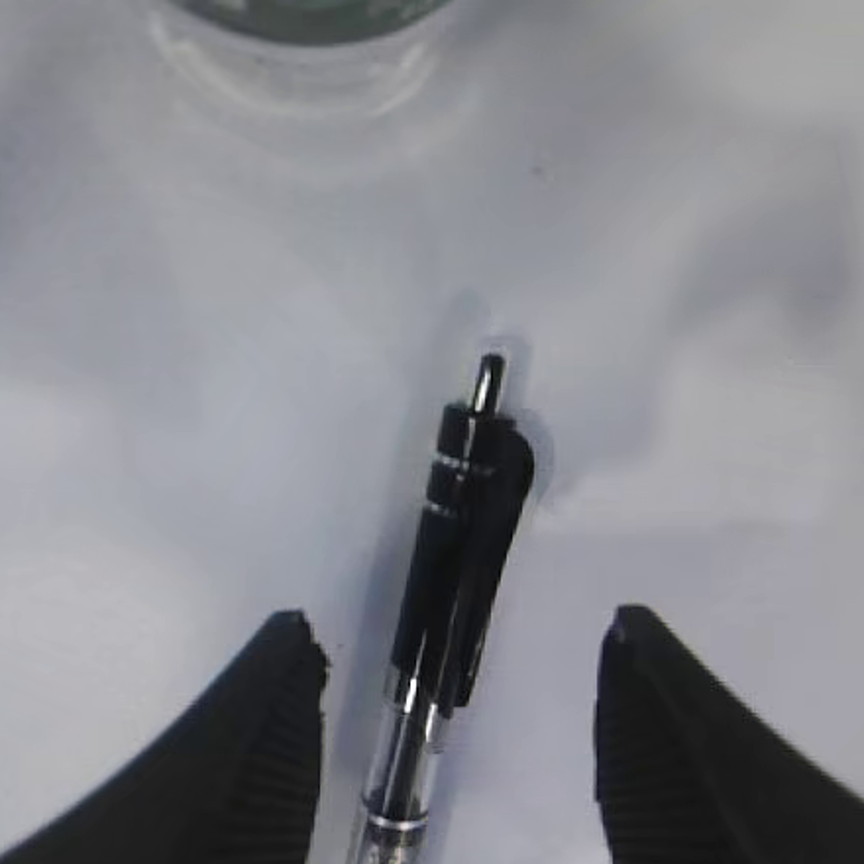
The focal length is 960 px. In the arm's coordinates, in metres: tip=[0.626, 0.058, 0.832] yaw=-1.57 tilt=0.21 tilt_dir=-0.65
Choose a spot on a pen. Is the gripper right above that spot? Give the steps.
Pen: at (444, 650)
Going straight down, the gripper lands at: (424, 541)
Offset right in the picture ≈ 0.003 m
Offset up in the picture ≈ -0.018 m
Picture right, in the arm's axes = (cos(yaw), sin(yaw)) = (cos(-1.57), sin(-1.57)) = (0.001, -1.000)
Picture up, in the arm's axes = (-sin(yaw), cos(yaw)) = (1.000, 0.001)
Move = offset right × picture right + offset up × picture up = 0.003 × (0.001, -1.000) + (-0.018) × (1.000, 0.001) = (-0.018, -0.003) m
New position = tip + move = (0.626, 0.058) + (-0.018, -0.003) = (0.608, 0.055) m
Distance to move = √((-0.018)² + (-0.003)²) = 0.018 m
Lined up (within 0.02 m)? 0.018 < 0.02, so yes
